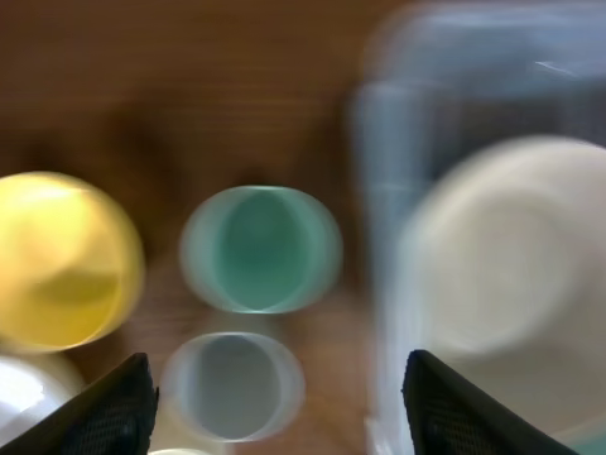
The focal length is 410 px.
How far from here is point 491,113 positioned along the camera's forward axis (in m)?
0.327

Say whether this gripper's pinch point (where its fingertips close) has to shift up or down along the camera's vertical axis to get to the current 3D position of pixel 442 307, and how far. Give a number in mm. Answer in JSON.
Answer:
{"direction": "down", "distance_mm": 28}

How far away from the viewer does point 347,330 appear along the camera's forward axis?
13.65 inches

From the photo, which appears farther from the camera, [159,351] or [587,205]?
[159,351]

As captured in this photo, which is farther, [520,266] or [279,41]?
[520,266]

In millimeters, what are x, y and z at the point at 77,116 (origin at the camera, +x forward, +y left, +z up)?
(291, 165, 81)

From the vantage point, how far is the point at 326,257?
0.328 m

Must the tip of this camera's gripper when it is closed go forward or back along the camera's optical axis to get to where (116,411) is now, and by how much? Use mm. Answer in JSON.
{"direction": "back", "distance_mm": 22}

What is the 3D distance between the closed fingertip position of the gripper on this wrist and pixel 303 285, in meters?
0.227

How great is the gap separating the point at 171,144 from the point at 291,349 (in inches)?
7.51

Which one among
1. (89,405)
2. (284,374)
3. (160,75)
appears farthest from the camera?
(284,374)

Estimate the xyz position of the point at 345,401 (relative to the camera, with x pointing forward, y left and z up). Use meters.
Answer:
(0.359, -0.037, -0.152)

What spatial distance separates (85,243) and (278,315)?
0.161 metres

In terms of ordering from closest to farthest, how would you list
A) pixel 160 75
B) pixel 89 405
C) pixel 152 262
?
pixel 89 405 < pixel 160 75 < pixel 152 262

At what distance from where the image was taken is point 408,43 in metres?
0.311

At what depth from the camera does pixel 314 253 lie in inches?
12.83

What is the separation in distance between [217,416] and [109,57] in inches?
10.35

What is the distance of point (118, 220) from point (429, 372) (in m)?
0.281

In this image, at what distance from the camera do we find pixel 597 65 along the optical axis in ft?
1.086

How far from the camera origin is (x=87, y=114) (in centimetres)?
29.1

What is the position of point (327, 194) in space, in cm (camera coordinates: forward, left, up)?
(32.4, -1.9, 2.6)

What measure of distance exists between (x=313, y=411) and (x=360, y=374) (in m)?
0.052

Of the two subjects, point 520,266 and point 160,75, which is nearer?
point 160,75

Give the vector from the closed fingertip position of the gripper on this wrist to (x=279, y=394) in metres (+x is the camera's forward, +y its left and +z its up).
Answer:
(0.225, 0.013, -0.097)

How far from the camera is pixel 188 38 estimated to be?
0.954ft

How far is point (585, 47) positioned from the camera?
12.88 inches

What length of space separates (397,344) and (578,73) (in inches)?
10.07
